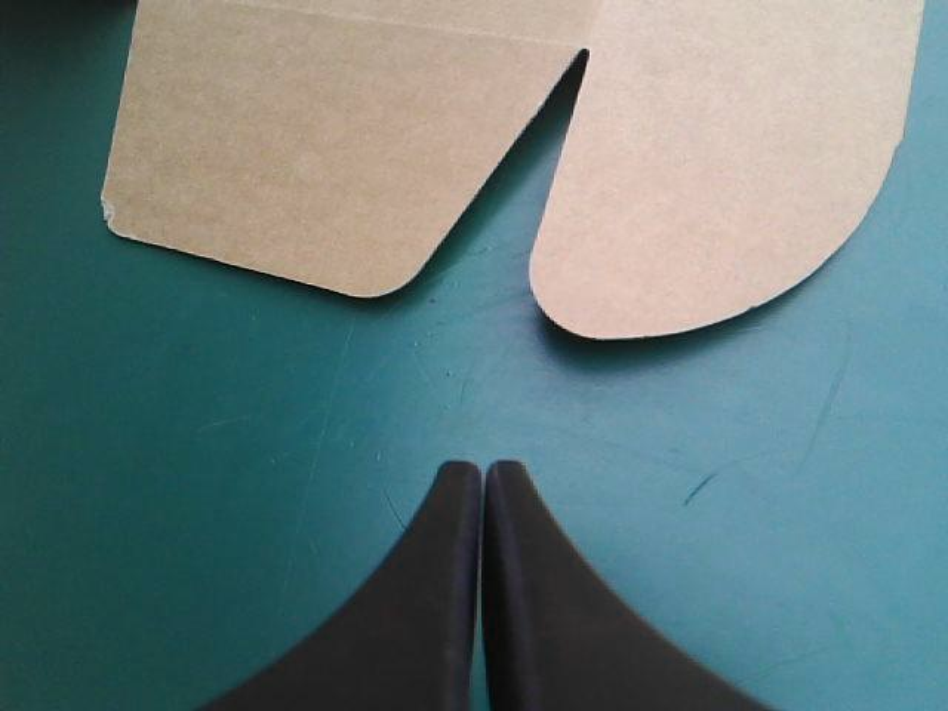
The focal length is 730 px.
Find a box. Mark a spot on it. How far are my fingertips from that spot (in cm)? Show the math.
Where the fingertips would meet: at (480, 513), depth ≈ 12.2 cm
Box: at (711, 165), depth ≈ 21.6 cm
Ahead = object depth − fingertip depth = 21.6 − 12.2 = 9.4 cm
Right of the fingertips ≈ 6.9 cm
Down from the fingertips ≈ -7.8 cm
Total distance = √(ahead² + right² + down²) = √(9.4² + 6.9² + (-7.8)²) = 14.0 cm
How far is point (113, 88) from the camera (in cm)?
27.2
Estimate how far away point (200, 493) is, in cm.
21.6
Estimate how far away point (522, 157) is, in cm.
23.9
